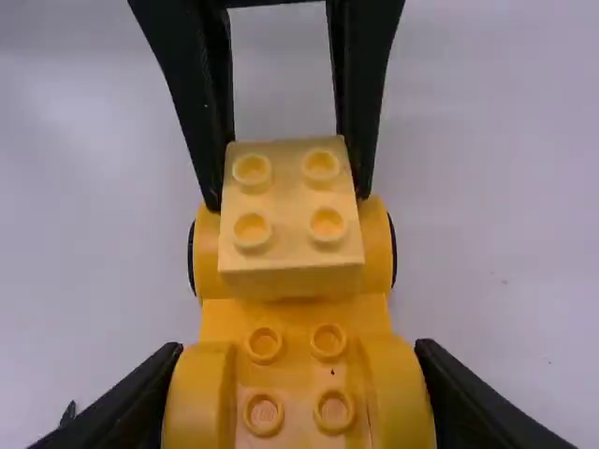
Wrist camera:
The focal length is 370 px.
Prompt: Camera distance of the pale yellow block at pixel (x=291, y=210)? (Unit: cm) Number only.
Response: 8.8

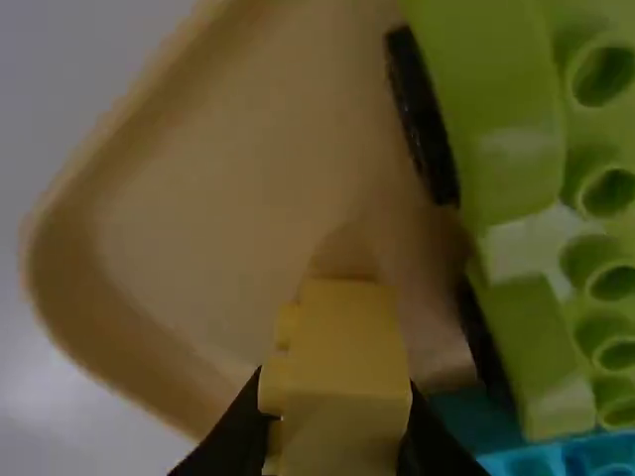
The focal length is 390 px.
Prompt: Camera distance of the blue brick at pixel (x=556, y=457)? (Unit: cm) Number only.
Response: 8.8

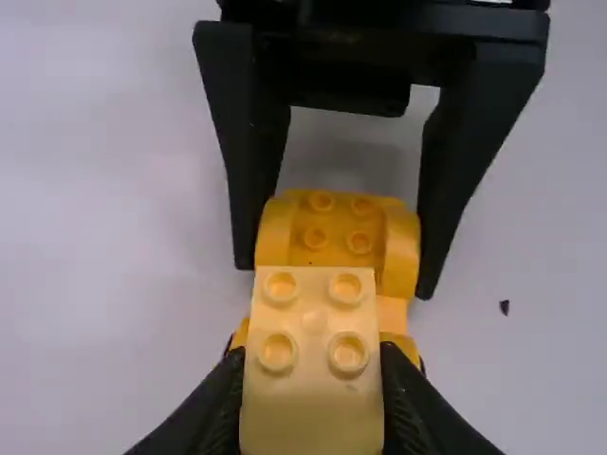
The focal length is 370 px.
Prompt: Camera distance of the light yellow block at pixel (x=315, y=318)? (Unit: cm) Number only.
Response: 9.3

